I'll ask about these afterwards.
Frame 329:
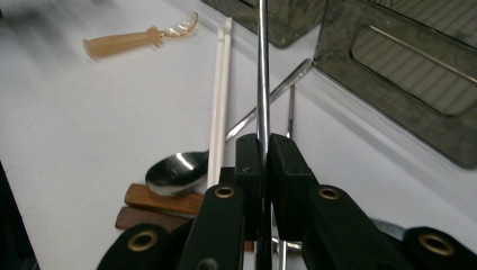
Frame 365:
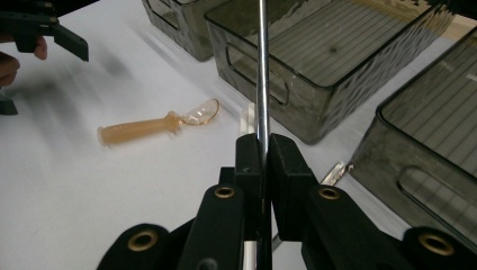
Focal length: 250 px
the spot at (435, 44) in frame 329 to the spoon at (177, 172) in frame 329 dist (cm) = 18
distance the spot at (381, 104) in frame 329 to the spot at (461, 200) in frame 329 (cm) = 8
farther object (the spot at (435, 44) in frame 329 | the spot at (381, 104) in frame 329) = spot at (381, 104) in frame 329
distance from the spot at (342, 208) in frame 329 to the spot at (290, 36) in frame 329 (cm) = 22
